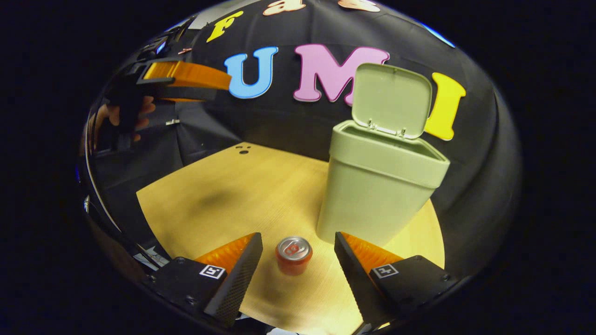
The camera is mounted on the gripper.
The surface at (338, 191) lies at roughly 24.2 centimetres from the camera.
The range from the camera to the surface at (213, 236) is 30.7 centimetres.
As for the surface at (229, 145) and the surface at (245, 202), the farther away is the surface at (229, 145).
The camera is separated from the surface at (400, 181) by 17.7 centimetres.
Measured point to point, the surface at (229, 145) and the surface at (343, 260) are 98.9 centimetres apart.
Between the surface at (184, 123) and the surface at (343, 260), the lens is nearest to the surface at (343, 260).
